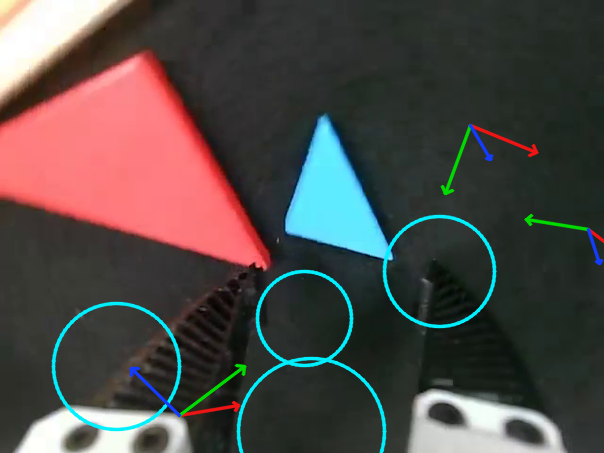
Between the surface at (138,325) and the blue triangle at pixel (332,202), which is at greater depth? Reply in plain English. The surface at (138,325) is the more distant one.
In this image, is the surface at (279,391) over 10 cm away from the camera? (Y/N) Y
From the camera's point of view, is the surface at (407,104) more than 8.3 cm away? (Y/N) Y
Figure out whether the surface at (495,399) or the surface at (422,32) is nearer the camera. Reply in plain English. That would be the surface at (495,399).
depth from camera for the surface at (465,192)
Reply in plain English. The camera is 13.8 cm from the surface at (465,192).
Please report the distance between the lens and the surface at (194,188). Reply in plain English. 12.7 cm.
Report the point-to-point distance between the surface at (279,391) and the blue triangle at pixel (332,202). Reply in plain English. The distance is about 8.7 cm.
